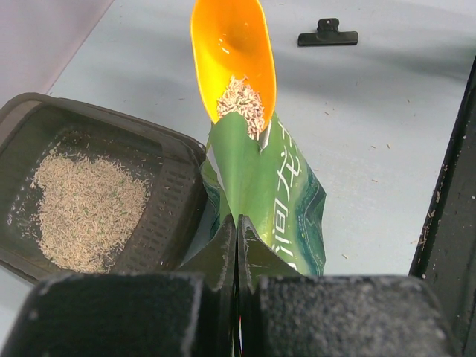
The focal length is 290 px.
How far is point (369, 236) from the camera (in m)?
0.399
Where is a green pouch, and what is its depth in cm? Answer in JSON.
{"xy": [240, 167], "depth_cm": 16.9}
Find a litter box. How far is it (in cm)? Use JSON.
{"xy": [37, 122], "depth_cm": 47.1}
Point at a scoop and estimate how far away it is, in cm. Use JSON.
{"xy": [228, 29], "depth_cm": 22.5}
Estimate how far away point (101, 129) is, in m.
0.499
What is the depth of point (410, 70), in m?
0.467
